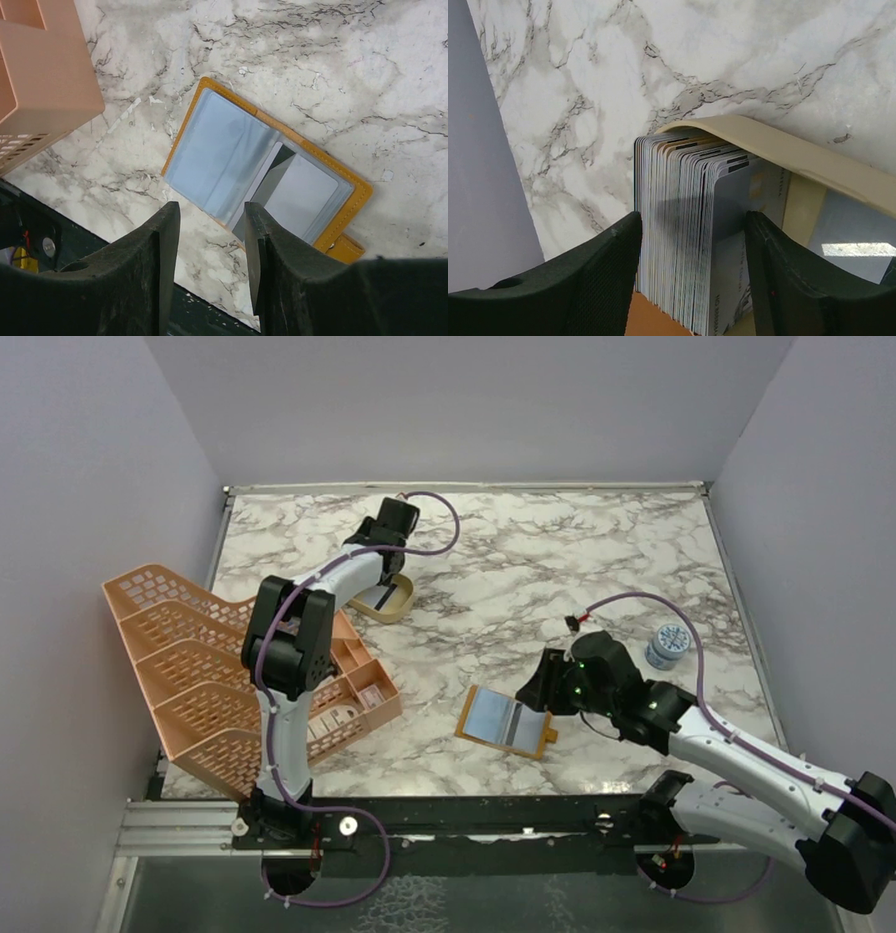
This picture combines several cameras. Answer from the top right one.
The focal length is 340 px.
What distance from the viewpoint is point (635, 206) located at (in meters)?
0.164

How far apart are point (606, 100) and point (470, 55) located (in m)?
0.257

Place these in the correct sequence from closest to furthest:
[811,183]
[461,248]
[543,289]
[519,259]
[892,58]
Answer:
[543,289] → [892,58] → [811,183] → [461,248] → [519,259]

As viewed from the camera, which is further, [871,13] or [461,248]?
[461,248]

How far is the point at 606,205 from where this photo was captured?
293 mm

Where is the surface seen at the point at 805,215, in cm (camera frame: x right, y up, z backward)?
(6.7, -2.4, -16.6)

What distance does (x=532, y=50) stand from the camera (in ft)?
1.049

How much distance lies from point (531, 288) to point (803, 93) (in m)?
0.137

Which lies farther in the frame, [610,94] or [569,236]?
[569,236]

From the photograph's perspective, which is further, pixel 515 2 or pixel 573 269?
pixel 515 2

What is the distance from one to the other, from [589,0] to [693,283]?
20.7cm

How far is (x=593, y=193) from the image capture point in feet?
1.001

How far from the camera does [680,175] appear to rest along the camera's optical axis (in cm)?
13.8

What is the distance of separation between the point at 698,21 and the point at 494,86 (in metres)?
0.289

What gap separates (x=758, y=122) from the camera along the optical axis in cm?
17.6

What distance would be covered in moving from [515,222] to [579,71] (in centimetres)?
24.1

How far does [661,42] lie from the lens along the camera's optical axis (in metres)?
0.212

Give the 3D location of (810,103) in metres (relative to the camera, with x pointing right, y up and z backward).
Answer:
(0.065, 0.030, -0.155)

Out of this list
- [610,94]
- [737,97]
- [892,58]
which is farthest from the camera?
[610,94]

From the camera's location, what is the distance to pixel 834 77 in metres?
0.145

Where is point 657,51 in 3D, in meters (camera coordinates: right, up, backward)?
(-0.009, 0.072, -0.216)

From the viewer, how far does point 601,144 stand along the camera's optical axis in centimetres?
28.0

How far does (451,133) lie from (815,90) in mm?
395
